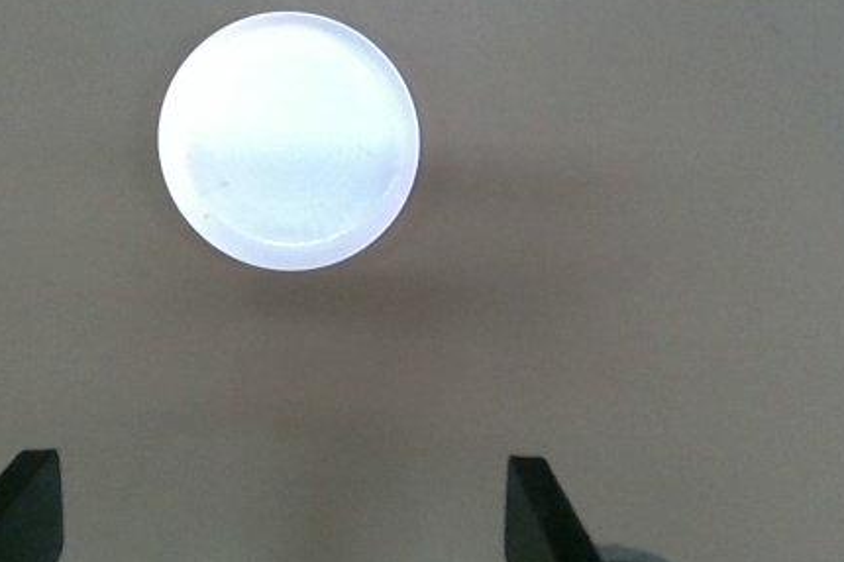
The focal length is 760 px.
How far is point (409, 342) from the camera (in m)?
0.585
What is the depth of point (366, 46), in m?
0.521
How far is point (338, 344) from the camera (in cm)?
58.7
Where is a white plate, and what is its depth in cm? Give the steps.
Location: (289, 124)
Opposite edges: (159, 141), (419, 141)
Apparent size = 419 - 159 = 260 px
True size ≈ 18.5 cm
Depth = focal length × true size / apparent size = 760 × 18.5 / 260 = 54.1 cm
